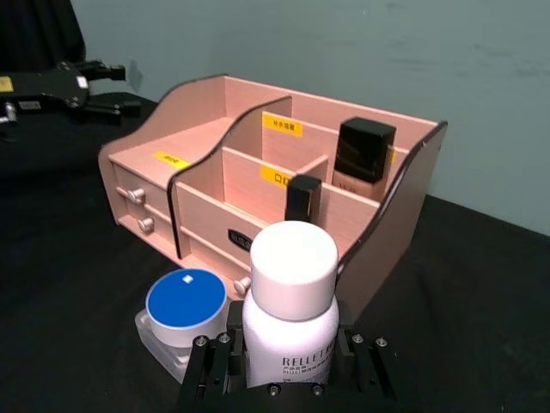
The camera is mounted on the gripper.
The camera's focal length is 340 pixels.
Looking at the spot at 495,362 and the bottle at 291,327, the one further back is the spot at 495,362.
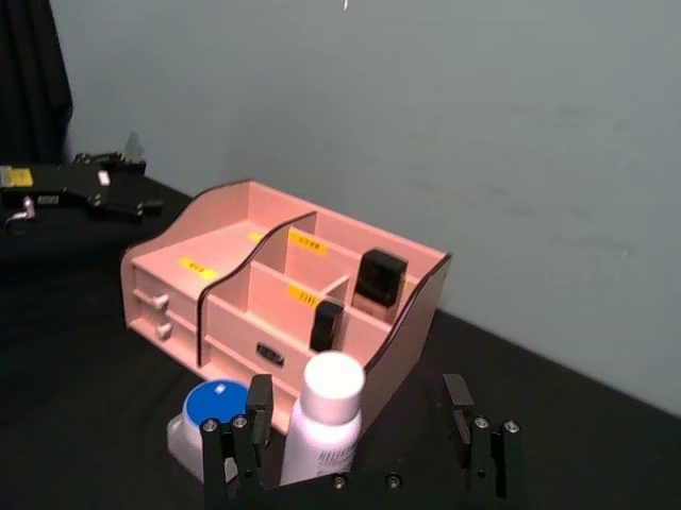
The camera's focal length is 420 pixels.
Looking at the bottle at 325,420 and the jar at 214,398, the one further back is the jar.
